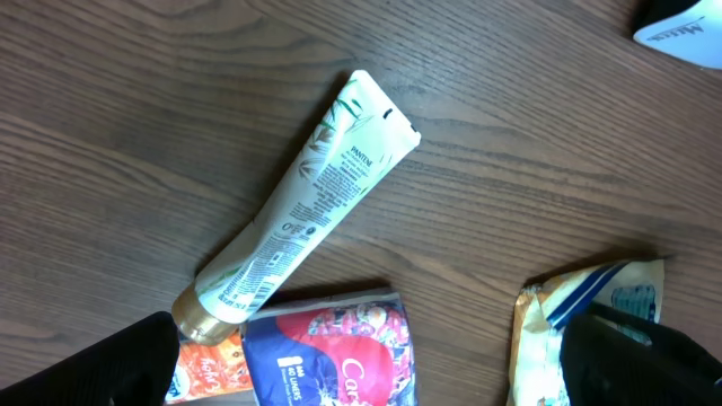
Q: Seen from the camera, to align the gripper with the small orange packet @ <211, 368>, should I move the small orange packet @ <211, 368> left or right?
A: Right.
Q: Ranking the objects by how close they appear to the image's bottom edge, closest first, does the white shampoo tube @ <364, 135> rank above the small orange packet @ <211, 368>?
A: No.
Q: If this image were projected onto a thin screen and watched from in front of the screen, would the white shampoo tube @ <364, 135> appear to the left or right of the small orange packet @ <211, 368>?
A: Right.
